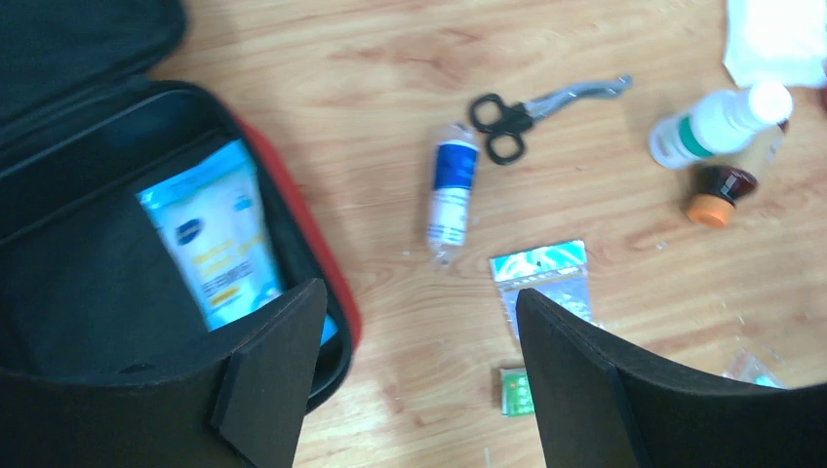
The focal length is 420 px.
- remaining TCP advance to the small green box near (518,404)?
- Looks like 0.033 m.
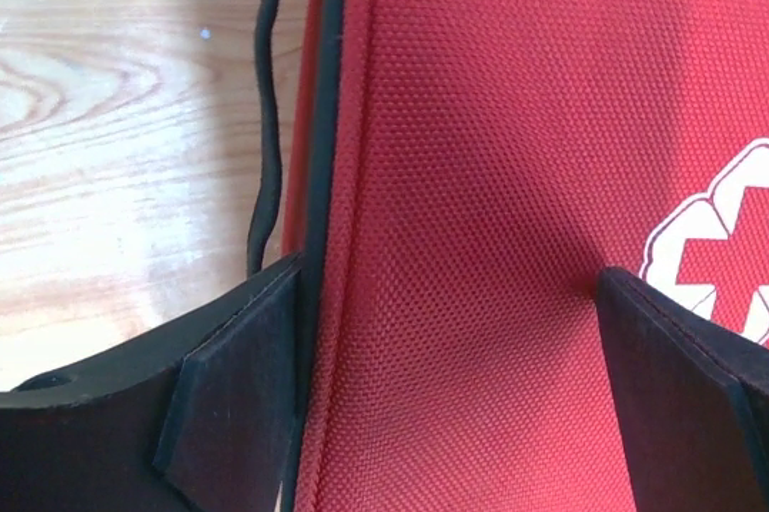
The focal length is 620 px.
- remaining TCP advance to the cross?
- Looks like 0.016 m.
